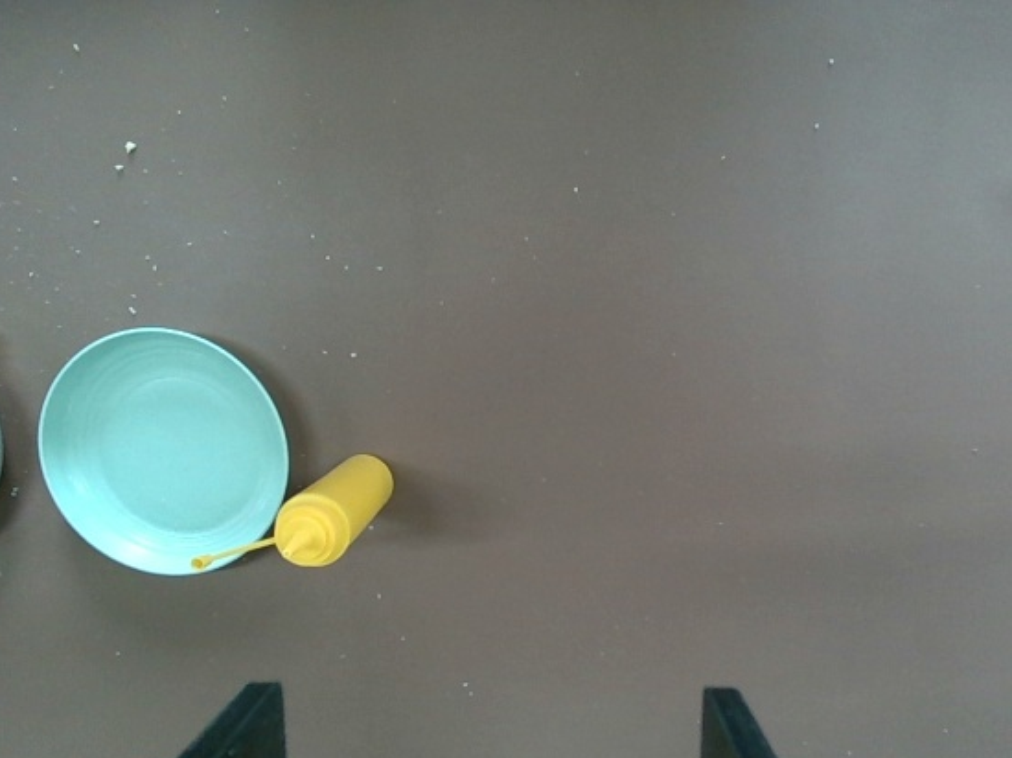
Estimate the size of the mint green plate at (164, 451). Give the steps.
True size ≈ 18.6 cm
Opposite edges: (104, 339), (215, 550)
Size in pixels = √((215 - 104)² + (550 - 339)²) = 238 px
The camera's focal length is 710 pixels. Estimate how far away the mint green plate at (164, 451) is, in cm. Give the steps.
Distance from the camera = focal length × true size / size in pixels = 710 × 18.6 / 238 = 55.5 cm
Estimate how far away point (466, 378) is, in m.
0.567
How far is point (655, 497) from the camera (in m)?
0.583
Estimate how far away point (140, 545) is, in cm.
58.1
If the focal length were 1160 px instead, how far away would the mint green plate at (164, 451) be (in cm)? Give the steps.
Distance from the camera = focal length × true size / size in pixels = 1160 × 18.6 / 238 = 90.7 cm
